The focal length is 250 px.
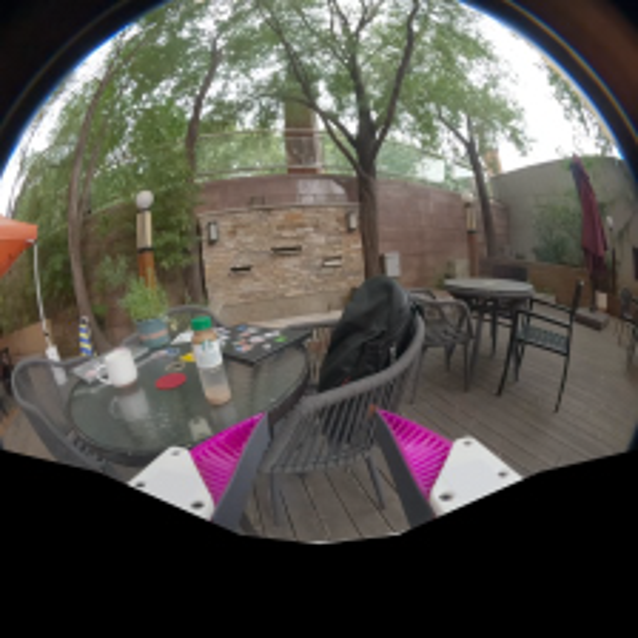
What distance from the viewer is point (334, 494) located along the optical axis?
0.938m

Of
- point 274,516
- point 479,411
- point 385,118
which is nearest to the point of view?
point 274,516

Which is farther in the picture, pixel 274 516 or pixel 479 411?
pixel 479 411

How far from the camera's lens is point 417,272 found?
4.924 m

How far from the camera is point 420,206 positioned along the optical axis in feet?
15.079

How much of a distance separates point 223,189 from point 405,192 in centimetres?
347.4

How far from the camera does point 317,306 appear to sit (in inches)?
161.28

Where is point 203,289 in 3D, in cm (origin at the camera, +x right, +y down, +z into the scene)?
(-169.5, -41.8, 338.0)

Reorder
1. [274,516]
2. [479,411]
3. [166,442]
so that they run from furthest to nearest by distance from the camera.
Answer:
[479,411]
[274,516]
[166,442]

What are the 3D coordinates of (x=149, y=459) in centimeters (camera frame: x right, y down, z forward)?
(-27.2, 22.8, 27.5)

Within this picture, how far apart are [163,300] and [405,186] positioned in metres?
4.986

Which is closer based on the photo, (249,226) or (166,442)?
(166,442)

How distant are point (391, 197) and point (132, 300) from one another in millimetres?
4739

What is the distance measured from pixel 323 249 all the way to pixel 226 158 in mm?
2243

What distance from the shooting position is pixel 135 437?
30.9 cm

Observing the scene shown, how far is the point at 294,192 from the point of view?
367.8 cm

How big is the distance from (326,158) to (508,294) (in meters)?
3.794

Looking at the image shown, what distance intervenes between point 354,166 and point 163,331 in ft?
12.987

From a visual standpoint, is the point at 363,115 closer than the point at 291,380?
No

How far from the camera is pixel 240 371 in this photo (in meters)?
0.583

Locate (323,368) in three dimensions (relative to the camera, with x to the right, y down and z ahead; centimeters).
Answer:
(1.4, 17.1, 82.3)

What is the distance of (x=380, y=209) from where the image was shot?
4310mm

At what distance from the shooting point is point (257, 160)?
132.49 inches
